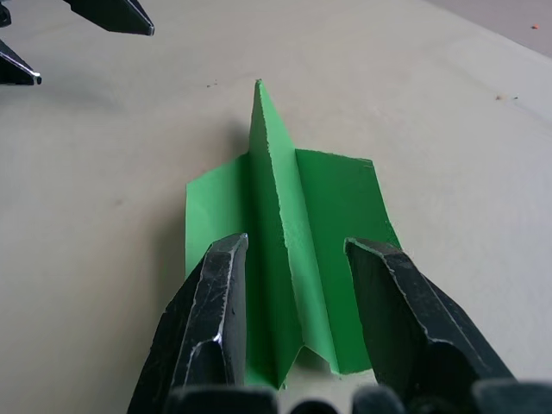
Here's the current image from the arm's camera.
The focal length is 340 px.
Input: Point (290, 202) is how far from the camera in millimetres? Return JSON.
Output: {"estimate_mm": 130}
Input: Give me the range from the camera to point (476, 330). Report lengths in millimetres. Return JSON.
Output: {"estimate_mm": 61}
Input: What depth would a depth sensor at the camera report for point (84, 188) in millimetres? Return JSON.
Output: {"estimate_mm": 170}
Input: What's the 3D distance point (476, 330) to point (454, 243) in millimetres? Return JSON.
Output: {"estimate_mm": 77}
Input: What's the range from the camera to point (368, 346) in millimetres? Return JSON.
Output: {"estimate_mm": 86}
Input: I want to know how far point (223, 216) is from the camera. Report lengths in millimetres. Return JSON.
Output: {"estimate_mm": 140}
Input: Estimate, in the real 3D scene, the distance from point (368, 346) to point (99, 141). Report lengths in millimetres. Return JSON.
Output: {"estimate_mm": 175}
